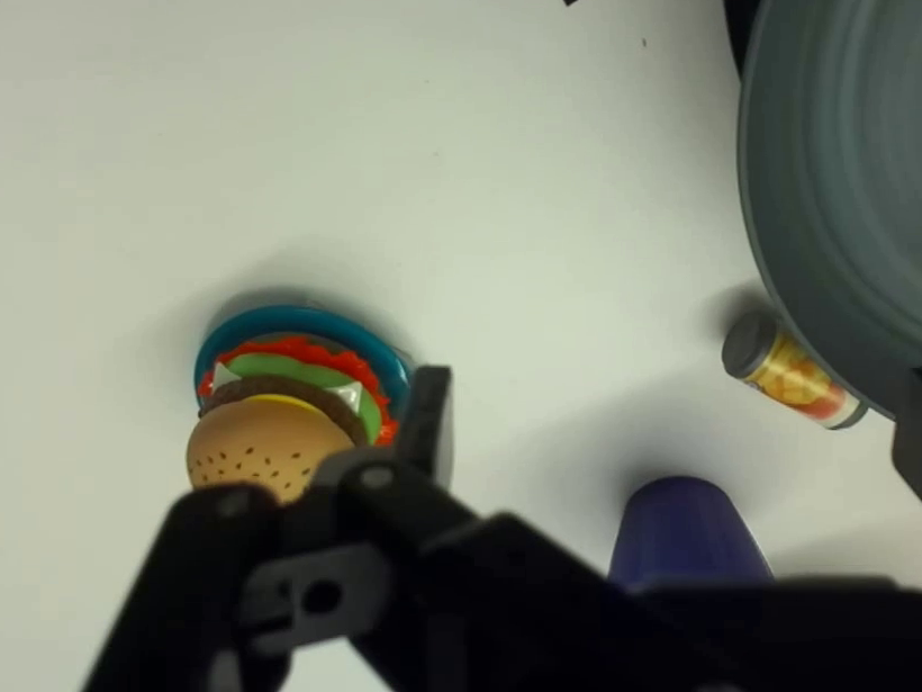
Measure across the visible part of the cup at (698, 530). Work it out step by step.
Real size ≈ 5.3 cm
Endpoints: (618, 535), (748, 528)
Size in pixels = √((748 - 618)² + (535 - 528)²) = 130 px
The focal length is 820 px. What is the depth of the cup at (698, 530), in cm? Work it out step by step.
Depth = focal length × real size / size in pixels = 820 × 5.3 / 130 = 33.4 cm
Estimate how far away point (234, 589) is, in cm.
9.3
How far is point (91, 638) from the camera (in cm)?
46.3
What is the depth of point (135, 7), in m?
0.281
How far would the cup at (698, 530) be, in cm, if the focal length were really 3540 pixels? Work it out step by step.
Depth = focal length × real size / size in pixels = 3540 × 5.3 / 130 = 144.3 cm
